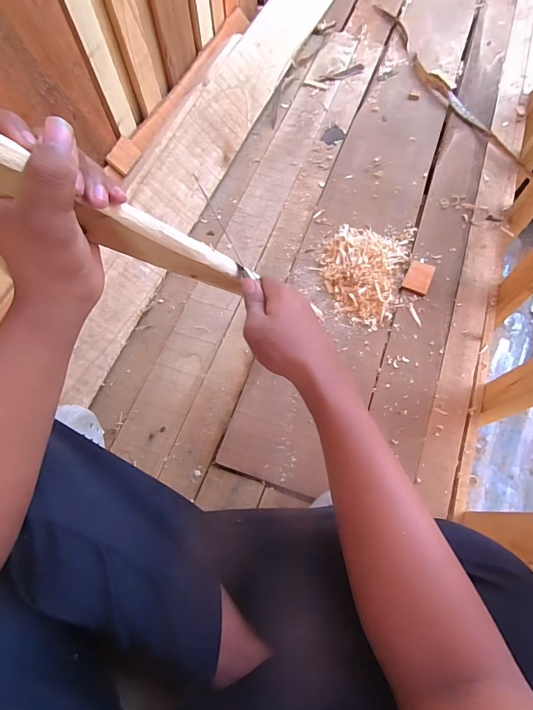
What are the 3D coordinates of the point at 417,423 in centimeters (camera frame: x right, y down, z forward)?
(23.4, 10.6, 57.4)

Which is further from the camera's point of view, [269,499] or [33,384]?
[269,499]

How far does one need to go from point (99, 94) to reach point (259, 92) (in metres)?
0.39

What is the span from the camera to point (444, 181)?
76.2cm

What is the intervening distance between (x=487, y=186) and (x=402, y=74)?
0.37 m

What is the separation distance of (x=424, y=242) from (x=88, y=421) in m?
0.65

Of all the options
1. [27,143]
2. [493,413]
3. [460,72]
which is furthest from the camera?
[460,72]

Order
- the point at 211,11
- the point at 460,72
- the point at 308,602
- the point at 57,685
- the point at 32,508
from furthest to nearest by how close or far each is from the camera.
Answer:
the point at 460,72 → the point at 211,11 → the point at 308,602 → the point at 57,685 → the point at 32,508

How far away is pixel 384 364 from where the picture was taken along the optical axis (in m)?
0.61

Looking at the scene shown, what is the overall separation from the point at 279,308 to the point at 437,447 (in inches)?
14.61

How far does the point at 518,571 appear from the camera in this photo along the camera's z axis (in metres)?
0.35

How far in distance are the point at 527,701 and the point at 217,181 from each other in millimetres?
807

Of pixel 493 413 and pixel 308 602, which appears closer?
pixel 308 602

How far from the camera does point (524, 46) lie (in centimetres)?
95.2

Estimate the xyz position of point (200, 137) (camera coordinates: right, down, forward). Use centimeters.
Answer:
(-13.0, -42.5, 72.6)

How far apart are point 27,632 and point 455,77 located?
1.28m

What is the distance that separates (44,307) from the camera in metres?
0.26

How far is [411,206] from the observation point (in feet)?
2.44

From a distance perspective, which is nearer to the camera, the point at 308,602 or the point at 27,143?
the point at 27,143

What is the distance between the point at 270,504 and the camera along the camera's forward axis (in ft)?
1.77

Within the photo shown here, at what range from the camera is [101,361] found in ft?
1.90

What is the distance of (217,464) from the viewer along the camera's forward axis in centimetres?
55.0

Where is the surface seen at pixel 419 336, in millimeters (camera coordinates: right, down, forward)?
(258, -32, 626)
